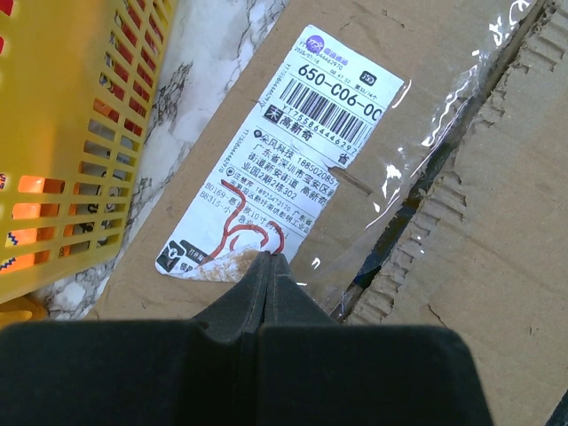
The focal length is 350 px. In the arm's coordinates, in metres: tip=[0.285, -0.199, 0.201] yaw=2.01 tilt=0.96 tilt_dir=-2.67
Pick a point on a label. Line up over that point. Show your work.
Label: pixel (263, 197)
Going straight down, the gripper lands at: (271, 261)
Gap right in the picture: about -0.004 m
Gap up in the picture: about 0.027 m
Picture right, in the arm's axes = (cos(yaw), sin(yaw)) = (cos(2.01), sin(2.01)) = (-0.425, 0.905)
Picture up, in the arm's axes = (-sin(yaw), cos(yaw)) = (-0.905, -0.425)
Move = gap right * picture right + gap up * picture up = -0.004 * (-0.425, 0.905) + 0.027 * (-0.905, -0.425) = (-0.023, -0.015) m
Target = tip + move = (0.285, -0.199) + (-0.023, -0.015) = (0.262, -0.214) m
Distance to move = sqrt((-0.023)^2 + (-0.015)^2) = 0.027 m
Lined up before the move (within 0.02 m)? 0.027 >= 0.02, so no
